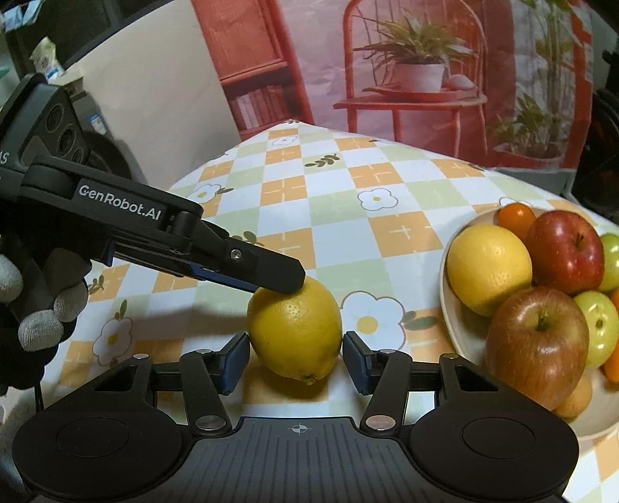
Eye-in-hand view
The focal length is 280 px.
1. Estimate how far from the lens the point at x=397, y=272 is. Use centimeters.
21.7 cm.
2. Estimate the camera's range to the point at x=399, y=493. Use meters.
0.036 m.
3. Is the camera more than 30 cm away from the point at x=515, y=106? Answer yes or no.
Yes.
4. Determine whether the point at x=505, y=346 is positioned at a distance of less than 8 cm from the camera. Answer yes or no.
No.
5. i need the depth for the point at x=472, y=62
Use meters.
0.525 m.
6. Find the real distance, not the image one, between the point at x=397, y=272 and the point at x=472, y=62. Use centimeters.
76.9 cm.
